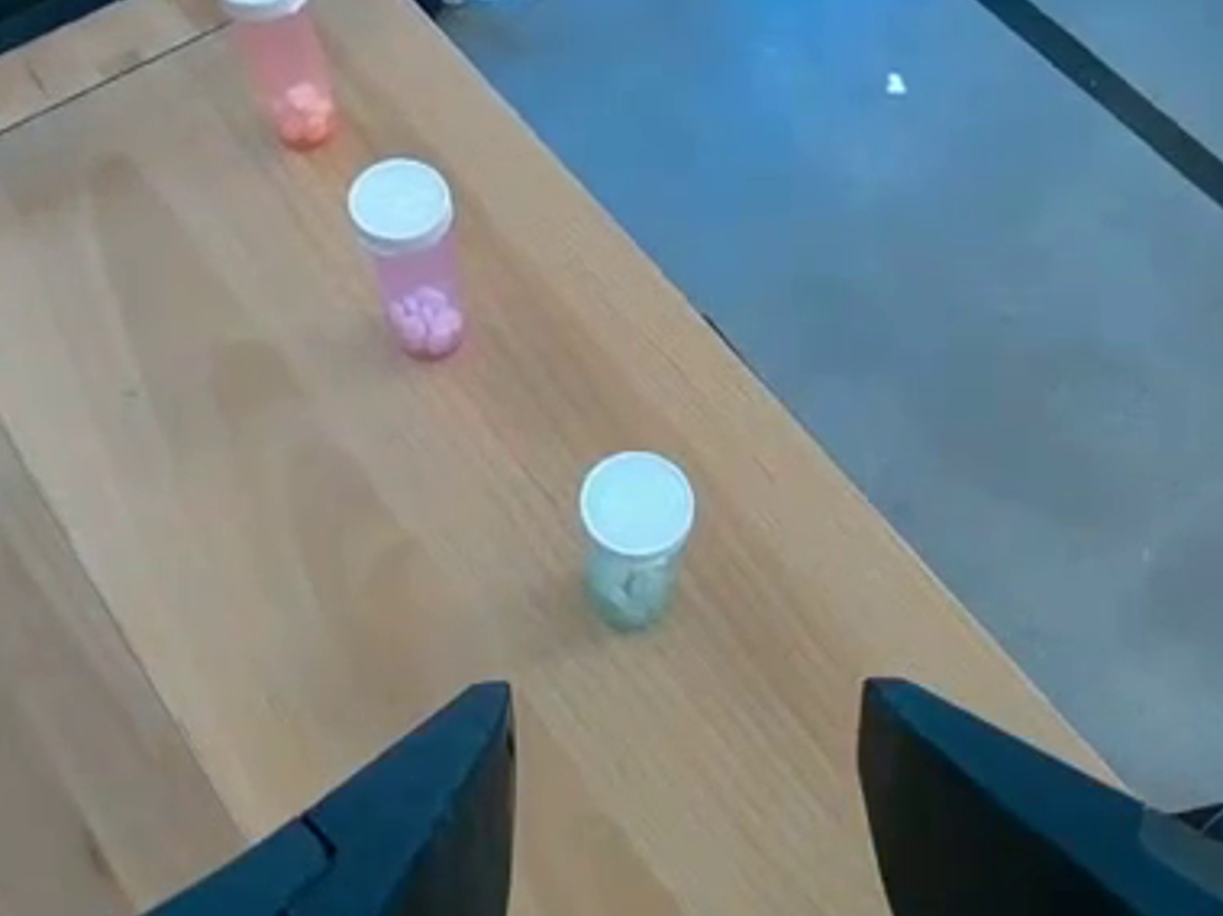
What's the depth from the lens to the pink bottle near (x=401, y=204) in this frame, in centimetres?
27.2 cm
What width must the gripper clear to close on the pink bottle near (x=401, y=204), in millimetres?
22 mm
